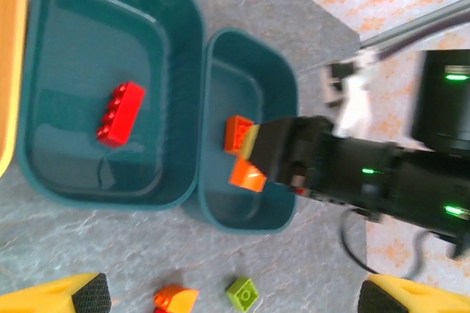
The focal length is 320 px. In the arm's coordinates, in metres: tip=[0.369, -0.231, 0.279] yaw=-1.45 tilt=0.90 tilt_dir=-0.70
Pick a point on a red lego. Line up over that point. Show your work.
Red lego: at (118, 120)
Where the gripper would land: (42, 235)
Offset right in the image ≈ 0.054 m
Offset up in the image ≈ 0.111 m
Image right, in the arm's axes = (cos(yaw), sin(yaw)) = (cos(-1.45), sin(-1.45)) = (0.121, -0.993)
Image up, in the arm's axes = (-sin(yaw), cos(yaw)) = (0.993, 0.121)
Move = offset right × image right + offset up × image up = 0.054 × (0.121, -0.993) + 0.111 × (0.993, 0.121) = (0.117, -0.040) m
Goal = tip + move = (0.369, -0.231) + (0.117, -0.040) = (0.486, -0.271) m
Length of the move = √(0.117² + (-0.040)²) = 0.124 m
Lined up before moving (within 0.02 m)? 0.124 ≥ 0.02, so no
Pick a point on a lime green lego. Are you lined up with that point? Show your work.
Lime green lego: at (243, 294)
Where the gripper would land: (42, 235)
Offset right in the image ≈ 0.236 m
Offset up in the image ≈ -0.091 m
Image right, in the arm's axes = (cos(yaw), sin(yaw)) = (cos(-1.45), sin(-1.45)) = (0.121, -0.993)
Image up, in the arm's axes = (-sin(yaw), cos(yaw)) = (0.993, 0.121)
Move = offset right × image right + offset up × image up = 0.236 × (0.121, -0.993) + (-0.091) × (0.993, 0.121) = (-0.062, -0.245) m
Goal = tip + move = (0.369, -0.231) + (-0.062, -0.245) = (0.307, -0.476) m
Length of the move = √((-0.062)² + (-0.245)²) = 0.253 m
Lined up (within 0.02 m)? 0.253 ≥ 0.02, so no
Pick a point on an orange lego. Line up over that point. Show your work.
Orange lego: at (238, 124)
Where the gripper would land: (42, 235)
Offset right in the image ≈ 0.222 m
Offset up in the image ≈ 0.136 m
Image right, in the arm's axes = (cos(yaw), sin(yaw)) = (cos(-1.45), sin(-1.45)) = (0.121, -0.993)
Image up, in the arm's axes = (-sin(yaw), cos(yaw)) = (0.993, 0.121)
Move = offset right × image right + offset up × image up = 0.222 × (0.121, -0.993) + 0.136 × (0.993, 0.121) = (0.162, -0.204) m
Goal = tip + move = (0.369, -0.231) + (0.162, -0.204) = (0.531, -0.435) m
Length of the move = √(0.162² + (-0.204)²) = 0.260 m
Lined up before moving (within 0.02 m)? 0.260 ≥ 0.02, so no
